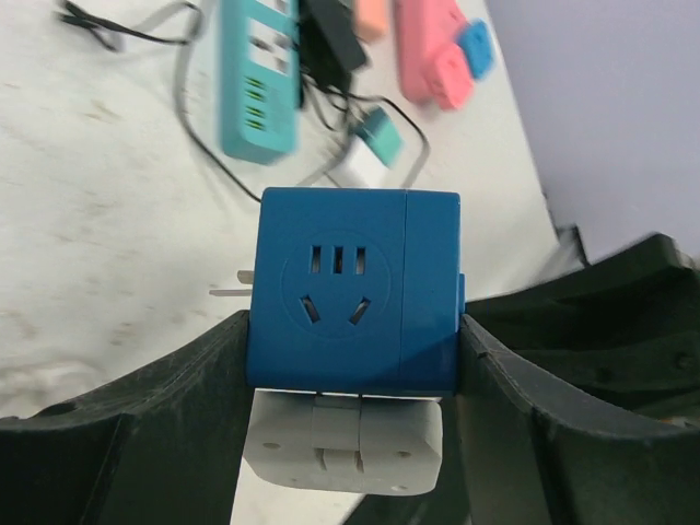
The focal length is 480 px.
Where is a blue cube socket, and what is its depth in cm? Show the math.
Location: (358, 279)
Endpoints: (254, 285), (463, 296)
Apparent size = √((463 − 254)² + (296 − 285)²) = 209 px
Actual size ≈ 6.0 cm
Distance from the camera = focal length × actual size / apparent size = 480 × 6.0 / 209 = 13.8 cm
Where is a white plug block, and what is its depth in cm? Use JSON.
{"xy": [342, 443], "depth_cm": 13.6}
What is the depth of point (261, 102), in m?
0.34
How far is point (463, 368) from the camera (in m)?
0.12
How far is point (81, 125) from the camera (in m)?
0.28
